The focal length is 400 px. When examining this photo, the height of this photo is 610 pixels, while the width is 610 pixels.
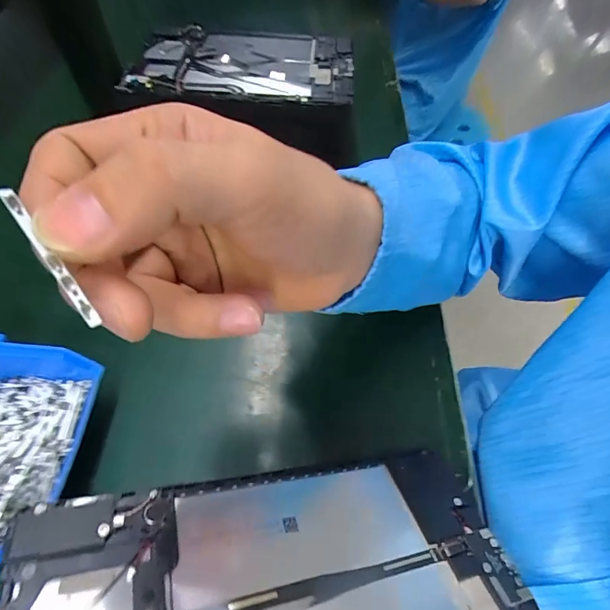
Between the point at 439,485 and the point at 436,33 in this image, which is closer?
the point at 439,485

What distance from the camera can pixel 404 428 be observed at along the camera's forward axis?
1.098ft

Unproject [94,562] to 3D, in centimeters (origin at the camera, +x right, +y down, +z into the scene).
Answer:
(-9.1, 11.2, 17.3)

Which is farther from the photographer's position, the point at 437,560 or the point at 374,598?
the point at 437,560

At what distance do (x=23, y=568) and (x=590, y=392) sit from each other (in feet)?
1.052

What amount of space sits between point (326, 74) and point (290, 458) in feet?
1.295

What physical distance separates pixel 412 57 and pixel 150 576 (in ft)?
3.080

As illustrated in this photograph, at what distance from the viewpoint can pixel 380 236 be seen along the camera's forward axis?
180 mm

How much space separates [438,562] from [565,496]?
0.449ft

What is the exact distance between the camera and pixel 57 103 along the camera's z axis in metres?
0.515

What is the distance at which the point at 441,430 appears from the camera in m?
0.327

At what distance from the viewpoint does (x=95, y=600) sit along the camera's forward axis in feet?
0.530

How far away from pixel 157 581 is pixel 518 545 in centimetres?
26.9

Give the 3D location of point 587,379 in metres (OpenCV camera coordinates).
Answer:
(0.185, 0.049, 0.259)

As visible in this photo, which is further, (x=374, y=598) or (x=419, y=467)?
(x=419, y=467)

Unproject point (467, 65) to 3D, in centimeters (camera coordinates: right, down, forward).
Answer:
(31.3, -46.1, 76.4)

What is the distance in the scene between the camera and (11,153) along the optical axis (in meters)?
0.577

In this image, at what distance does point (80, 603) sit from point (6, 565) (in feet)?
0.111

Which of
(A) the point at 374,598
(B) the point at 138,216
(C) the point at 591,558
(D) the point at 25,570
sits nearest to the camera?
(B) the point at 138,216

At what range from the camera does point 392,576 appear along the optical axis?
202 mm

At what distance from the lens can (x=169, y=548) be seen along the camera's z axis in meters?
0.184

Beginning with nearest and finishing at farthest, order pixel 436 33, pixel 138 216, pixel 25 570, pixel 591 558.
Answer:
pixel 138 216, pixel 25 570, pixel 591 558, pixel 436 33

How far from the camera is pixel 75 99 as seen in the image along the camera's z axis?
50.8cm
